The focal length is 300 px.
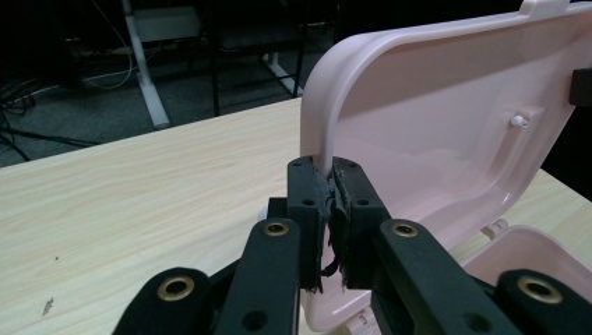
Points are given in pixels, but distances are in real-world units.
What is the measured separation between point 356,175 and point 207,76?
1869 millimetres

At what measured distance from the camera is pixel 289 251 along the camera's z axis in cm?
6.4

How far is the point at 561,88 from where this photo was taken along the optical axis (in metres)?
0.214

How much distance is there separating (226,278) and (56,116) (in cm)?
176.3

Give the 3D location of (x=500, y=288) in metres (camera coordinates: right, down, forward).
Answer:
(0.039, 0.023, 0.058)

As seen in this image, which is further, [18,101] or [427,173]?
[18,101]

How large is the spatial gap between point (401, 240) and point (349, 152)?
0.097 m

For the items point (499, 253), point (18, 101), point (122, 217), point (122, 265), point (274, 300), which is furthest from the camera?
point (18, 101)

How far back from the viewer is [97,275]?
30.7 cm

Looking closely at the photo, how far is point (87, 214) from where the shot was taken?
355 millimetres

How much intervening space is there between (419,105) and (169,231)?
30.2cm

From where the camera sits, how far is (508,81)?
21.2 centimetres

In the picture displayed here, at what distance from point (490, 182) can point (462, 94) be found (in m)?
0.110

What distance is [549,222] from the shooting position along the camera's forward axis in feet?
1.398

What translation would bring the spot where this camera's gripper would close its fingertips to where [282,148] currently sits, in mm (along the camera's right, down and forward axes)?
(-30, -37, 361)

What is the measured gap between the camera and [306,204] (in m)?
0.082

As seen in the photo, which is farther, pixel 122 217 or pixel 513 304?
pixel 122 217

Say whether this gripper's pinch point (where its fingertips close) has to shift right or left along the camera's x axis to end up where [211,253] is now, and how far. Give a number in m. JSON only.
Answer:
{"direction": "left", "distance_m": 0.104}

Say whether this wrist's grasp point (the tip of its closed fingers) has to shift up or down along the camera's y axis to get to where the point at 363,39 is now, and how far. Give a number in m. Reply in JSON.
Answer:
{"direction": "up", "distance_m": 0.052}

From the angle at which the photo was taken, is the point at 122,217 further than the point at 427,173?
Yes

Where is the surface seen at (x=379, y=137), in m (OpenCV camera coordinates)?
(0.047, -0.017, 0.170)

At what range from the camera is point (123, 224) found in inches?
13.83

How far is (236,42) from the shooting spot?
1231 millimetres

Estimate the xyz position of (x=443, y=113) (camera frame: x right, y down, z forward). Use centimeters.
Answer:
(9.4, -3.4, 19.3)

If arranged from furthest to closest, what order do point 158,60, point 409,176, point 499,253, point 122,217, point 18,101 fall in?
1. point 158,60
2. point 18,101
3. point 122,217
4. point 499,253
5. point 409,176

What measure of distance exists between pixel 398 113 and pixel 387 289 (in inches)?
4.72

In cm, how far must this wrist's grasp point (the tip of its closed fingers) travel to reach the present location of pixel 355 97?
5.1
